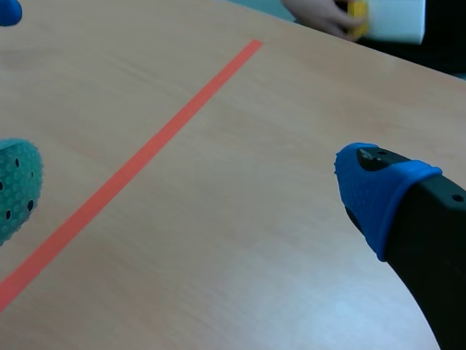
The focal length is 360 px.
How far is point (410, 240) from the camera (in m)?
0.085
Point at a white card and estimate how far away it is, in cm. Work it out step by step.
Location: (397, 12)
Endpoints: (369, 16), (424, 16)
Apparent span = 424 − 369 = 55 px
Real span ≈ 9.2 cm
Depth = focal length × real span / apparent span = 360 × 9.2 / 55 = 60.2 cm
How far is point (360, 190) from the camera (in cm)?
10.1
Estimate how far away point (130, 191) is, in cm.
39.2
